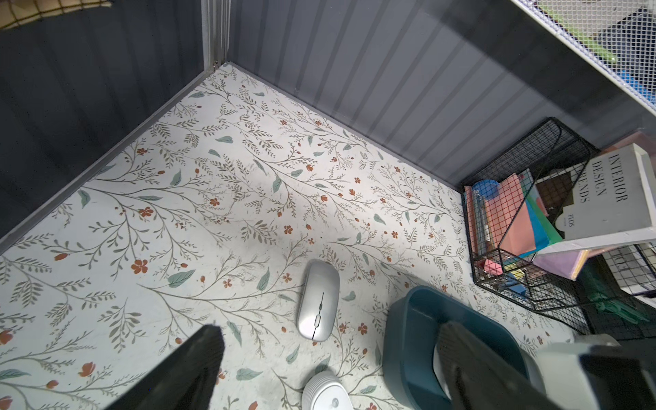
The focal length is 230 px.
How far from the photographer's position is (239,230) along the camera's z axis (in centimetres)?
37.3

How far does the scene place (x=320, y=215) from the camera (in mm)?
449

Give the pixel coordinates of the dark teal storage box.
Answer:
(407, 341)

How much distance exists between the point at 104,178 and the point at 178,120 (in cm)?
15.4

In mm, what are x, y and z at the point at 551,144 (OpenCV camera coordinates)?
(534, -134, 547)

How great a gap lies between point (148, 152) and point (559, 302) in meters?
0.973

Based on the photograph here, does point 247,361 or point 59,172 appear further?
point 59,172

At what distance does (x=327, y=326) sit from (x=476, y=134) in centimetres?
56.0

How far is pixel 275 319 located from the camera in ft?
1.089

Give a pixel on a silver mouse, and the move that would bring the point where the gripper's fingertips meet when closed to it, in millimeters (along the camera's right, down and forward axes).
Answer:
(317,299), offset (-15, 82, 248)

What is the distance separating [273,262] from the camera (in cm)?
37.0

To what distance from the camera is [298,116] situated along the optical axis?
566 mm

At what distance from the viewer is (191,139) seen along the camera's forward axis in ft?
1.383

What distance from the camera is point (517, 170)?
2.018ft

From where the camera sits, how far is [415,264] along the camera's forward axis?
48.1 centimetres

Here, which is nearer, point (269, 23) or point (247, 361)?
point (247, 361)

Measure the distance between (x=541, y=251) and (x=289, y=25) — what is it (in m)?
0.740

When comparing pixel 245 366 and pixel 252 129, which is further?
pixel 252 129

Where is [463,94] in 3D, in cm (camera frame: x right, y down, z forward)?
(30.9, -23.4, 52.4)
